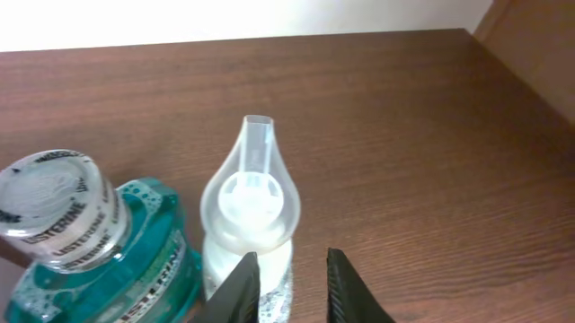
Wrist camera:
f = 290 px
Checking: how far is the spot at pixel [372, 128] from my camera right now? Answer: Maybe 14.5 in.
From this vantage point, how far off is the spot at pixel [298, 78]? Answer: It's about 16.3 in away.
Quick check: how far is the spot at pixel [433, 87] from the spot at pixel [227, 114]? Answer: Roughly 12.2 in.
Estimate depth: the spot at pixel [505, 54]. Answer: It's 20.2 in away.
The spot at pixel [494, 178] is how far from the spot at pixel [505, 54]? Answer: It comes to 12.0 in.
